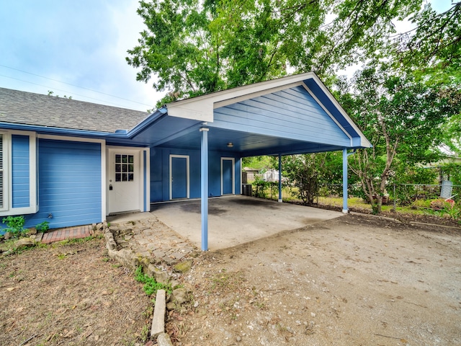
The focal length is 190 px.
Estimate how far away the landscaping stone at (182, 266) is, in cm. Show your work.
Endpoints: (172, 268), (192, 261)
True size ≈ 31.6 cm
Size in pixels = √((192 - 172)² + (268 - 261)²) = 21 px
Depth = focal length × true size / size in pixels = 190 × 31.6 / 21 = 285.9 cm
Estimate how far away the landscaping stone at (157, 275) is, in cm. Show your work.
Endpoints: (145, 268), (168, 281)
True size ≈ 35.3 cm
Size in pixels = √((168 - 145)² + (281 - 268)²) = 26 px
Depth = focal length × true size / size in pixels = 190 × 35.3 / 26 = 258.0 cm
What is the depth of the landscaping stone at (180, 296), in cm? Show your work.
Endpoints: (171, 296), (188, 296)
True size ≈ 19.1 cm
Size in pixels = 188 - 171 = 17 px
Depth = focal length × true size / size in pixels = 190 × 19.1 / 17 = 213.5 cm
